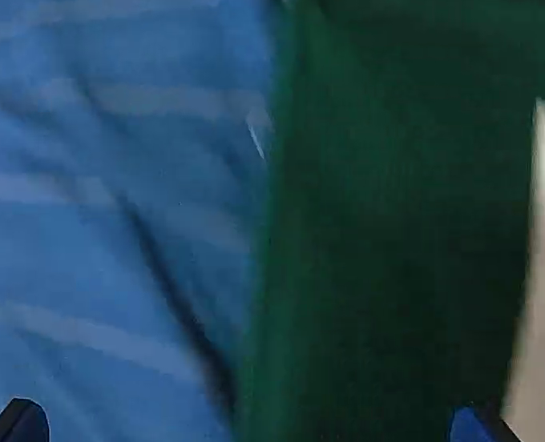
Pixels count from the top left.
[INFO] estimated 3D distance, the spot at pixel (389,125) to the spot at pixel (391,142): 0.7 cm
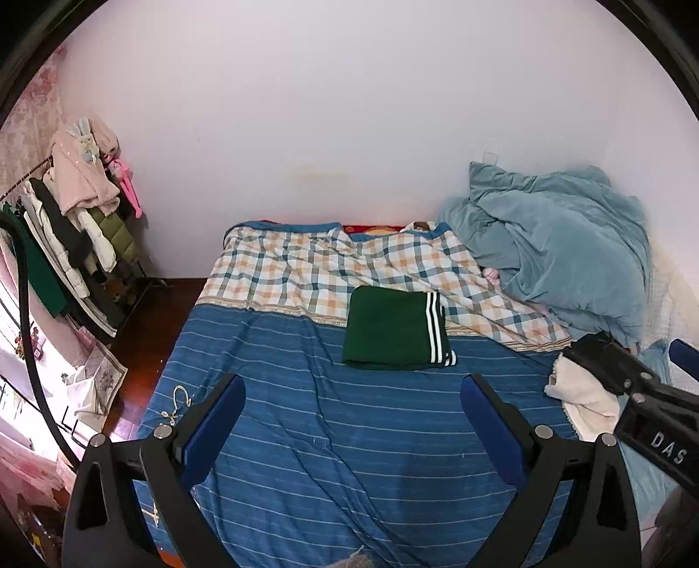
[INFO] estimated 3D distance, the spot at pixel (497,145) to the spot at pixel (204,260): 164.3 cm
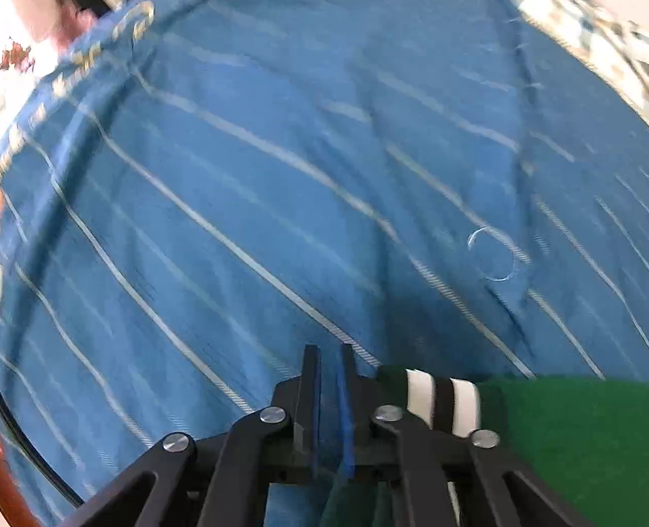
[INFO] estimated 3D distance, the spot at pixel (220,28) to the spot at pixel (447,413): 34.4 cm
